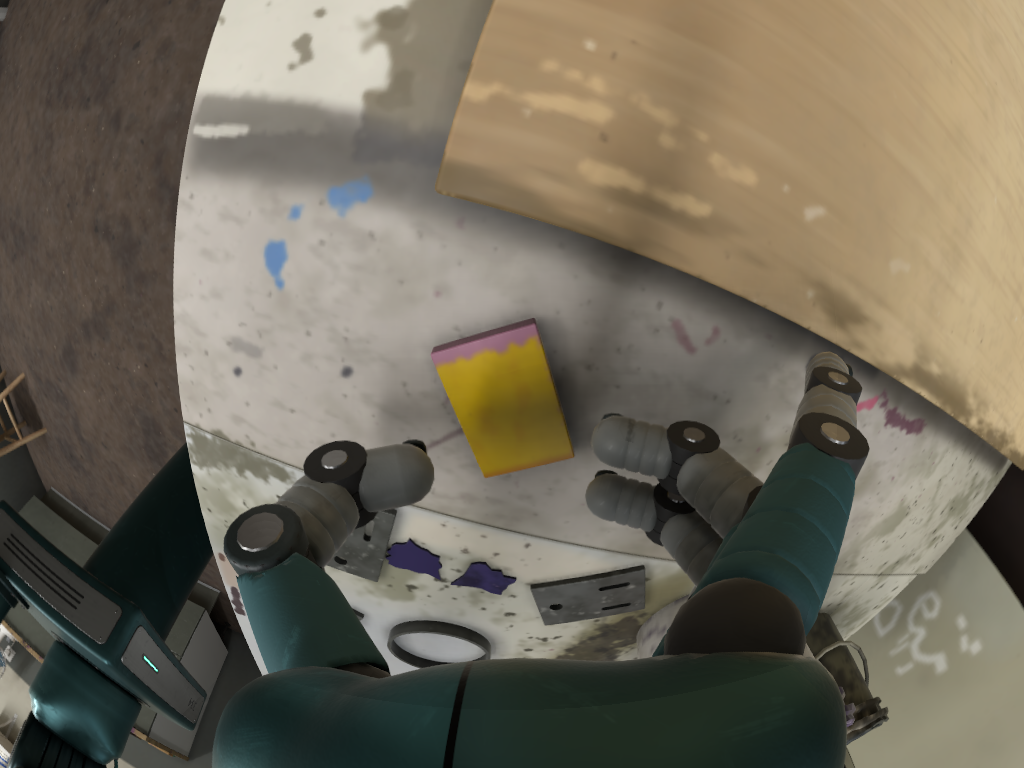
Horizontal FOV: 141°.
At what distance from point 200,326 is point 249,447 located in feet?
0.213

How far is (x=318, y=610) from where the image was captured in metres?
0.070

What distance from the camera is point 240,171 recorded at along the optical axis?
0.383 ft

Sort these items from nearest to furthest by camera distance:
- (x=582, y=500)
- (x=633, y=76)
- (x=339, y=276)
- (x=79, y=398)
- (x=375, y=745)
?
(x=375, y=745), (x=633, y=76), (x=339, y=276), (x=582, y=500), (x=79, y=398)

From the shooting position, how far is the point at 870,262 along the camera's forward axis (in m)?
0.109

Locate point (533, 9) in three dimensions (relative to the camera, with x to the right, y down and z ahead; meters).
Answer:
(0.006, -0.102, 0.080)

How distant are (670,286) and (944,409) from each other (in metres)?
0.190

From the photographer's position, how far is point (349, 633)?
6.8cm

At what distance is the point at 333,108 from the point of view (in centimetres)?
10.9

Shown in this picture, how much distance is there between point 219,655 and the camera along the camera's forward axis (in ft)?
4.939

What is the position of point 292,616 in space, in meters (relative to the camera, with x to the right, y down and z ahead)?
(-0.044, 0.047, 0.066)

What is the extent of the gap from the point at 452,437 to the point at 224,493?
0.149 meters

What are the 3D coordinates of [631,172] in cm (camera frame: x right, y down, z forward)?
(3.4, -5.9, 10.3)

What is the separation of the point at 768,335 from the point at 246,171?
212 mm

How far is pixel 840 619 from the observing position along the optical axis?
0.934 ft

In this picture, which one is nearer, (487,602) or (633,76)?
(633,76)

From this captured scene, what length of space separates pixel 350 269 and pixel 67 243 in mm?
1559

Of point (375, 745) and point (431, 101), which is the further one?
point (431, 101)

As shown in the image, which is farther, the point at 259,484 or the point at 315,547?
the point at 259,484

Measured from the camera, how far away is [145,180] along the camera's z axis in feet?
2.235

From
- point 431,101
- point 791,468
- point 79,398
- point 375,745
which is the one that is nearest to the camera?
point 375,745

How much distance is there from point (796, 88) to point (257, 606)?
7.93 inches

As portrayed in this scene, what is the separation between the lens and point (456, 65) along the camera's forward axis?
0.341 feet
